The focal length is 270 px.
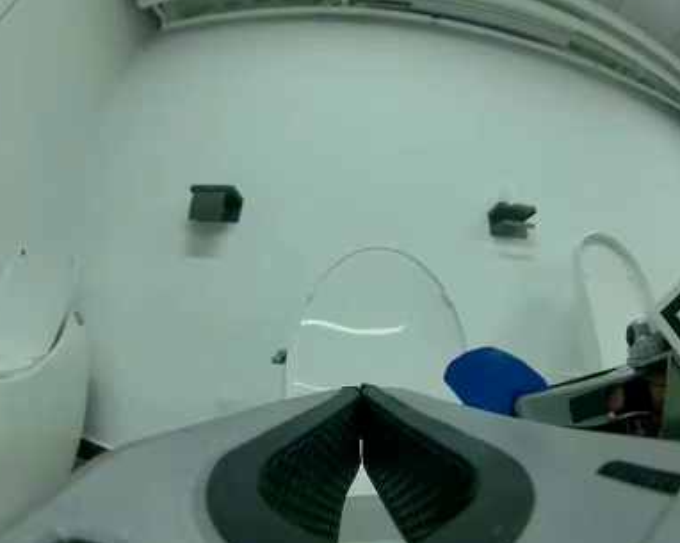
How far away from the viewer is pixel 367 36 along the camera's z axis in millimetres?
1254

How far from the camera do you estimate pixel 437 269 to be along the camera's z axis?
2.905ft

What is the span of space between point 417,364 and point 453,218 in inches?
25.08

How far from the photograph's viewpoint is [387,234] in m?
0.919

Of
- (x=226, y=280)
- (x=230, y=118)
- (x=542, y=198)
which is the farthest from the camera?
(x=230, y=118)

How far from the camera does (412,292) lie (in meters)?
0.560

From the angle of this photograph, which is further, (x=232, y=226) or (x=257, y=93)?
(x=257, y=93)

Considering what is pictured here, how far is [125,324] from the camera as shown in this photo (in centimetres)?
83.5

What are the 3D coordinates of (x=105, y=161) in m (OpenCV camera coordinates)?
(-1.159, -0.523, 1.026)

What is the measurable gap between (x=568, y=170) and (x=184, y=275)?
1.748 metres

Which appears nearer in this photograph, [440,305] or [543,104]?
[440,305]

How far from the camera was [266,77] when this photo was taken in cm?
114.3

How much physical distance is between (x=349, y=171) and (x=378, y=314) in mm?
643

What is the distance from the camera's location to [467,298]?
0.859 metres

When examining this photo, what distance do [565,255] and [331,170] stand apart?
101.1cm

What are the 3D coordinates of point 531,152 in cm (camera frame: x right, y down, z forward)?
(90.6, -55.7, 103.3)

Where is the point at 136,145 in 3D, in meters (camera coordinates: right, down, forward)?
(-0.990, -0.593, 1.044)

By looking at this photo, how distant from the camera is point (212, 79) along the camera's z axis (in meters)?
1.153

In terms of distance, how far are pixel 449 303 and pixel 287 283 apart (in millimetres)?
523

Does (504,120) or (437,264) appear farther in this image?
(504,120)

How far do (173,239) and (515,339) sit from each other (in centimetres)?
127.9

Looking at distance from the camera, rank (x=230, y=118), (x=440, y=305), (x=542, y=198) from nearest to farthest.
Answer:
1. (x=440, y=305)
2. (x=542, y=198)
3. (x=230, y=118)

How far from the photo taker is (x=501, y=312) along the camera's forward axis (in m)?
0.845
